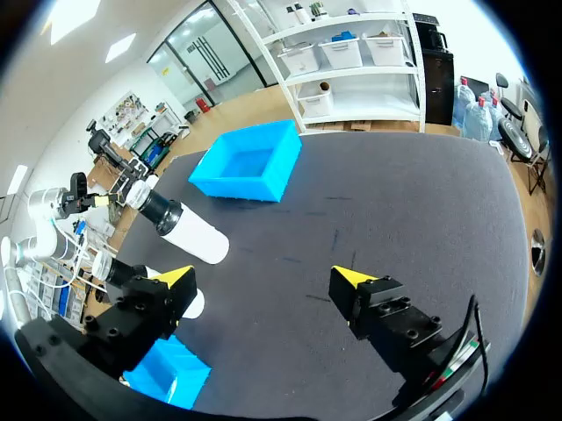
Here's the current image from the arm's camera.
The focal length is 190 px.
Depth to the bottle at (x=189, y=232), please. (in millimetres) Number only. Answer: 258
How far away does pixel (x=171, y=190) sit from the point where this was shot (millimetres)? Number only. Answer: 607
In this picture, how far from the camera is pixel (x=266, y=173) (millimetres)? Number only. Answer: 297
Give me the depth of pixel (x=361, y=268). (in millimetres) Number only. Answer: 218
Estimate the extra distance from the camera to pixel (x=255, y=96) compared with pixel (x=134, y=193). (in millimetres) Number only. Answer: 2820
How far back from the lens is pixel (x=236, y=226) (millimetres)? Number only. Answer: 362
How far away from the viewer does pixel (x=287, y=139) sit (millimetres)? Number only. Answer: 340
